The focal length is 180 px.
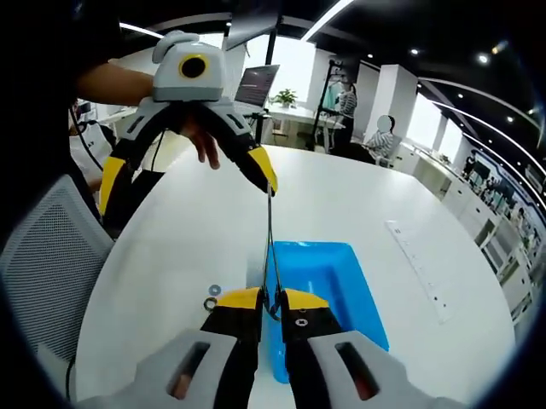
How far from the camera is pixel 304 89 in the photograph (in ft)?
11.279

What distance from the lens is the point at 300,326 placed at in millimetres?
66

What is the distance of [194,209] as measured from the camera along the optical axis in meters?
0.329

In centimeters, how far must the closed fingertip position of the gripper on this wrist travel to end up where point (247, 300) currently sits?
4.4

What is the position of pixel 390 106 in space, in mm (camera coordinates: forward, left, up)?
(2825, -2513, 2209)

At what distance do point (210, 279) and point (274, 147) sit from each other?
593 millimetres

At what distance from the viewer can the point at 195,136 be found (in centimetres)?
21.1

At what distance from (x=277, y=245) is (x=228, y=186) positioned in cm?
24.2

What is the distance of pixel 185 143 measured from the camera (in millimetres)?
2711

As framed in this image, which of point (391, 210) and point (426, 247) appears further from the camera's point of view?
point (391, 210)

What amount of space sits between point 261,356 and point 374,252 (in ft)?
0.898

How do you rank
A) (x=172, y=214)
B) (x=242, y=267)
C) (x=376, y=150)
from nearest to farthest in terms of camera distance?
(x=242, y=267) < (x=172, y=214) < (x=376, y=150)

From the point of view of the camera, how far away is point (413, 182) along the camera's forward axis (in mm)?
739

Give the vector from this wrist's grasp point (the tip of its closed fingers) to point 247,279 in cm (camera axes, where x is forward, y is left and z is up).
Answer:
(10.6, 4.0, -3.6)

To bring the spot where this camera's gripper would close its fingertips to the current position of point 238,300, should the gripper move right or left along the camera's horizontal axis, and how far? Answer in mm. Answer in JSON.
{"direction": "left", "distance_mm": 23}

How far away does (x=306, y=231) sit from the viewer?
331mm

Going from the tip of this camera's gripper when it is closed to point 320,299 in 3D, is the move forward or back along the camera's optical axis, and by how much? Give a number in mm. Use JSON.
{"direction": "back", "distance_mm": 37}

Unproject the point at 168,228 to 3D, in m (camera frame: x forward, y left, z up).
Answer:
(0.276, 0.184, -0.036)

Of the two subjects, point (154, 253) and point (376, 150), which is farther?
point (376, 150)

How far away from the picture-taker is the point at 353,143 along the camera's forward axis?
2078mm

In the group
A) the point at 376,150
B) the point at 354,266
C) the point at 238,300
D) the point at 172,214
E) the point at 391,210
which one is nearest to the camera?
the point at 238,300

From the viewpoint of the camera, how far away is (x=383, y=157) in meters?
1.856

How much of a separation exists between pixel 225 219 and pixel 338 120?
2.165m

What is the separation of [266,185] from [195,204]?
0.231m

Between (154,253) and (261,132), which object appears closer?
(154,253)

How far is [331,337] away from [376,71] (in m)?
5.043

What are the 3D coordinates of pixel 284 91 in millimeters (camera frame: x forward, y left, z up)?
(2648, -184, 2020)
